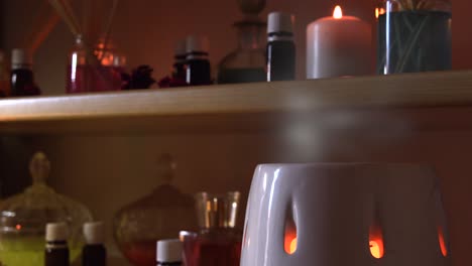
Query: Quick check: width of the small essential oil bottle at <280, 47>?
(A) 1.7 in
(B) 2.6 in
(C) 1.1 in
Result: (C) 1.1 in
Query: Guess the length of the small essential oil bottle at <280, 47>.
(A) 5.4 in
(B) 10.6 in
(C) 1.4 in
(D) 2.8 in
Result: (D) 2.8 in
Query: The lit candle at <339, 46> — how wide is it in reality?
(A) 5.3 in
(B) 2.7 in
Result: (B) 2.7 in
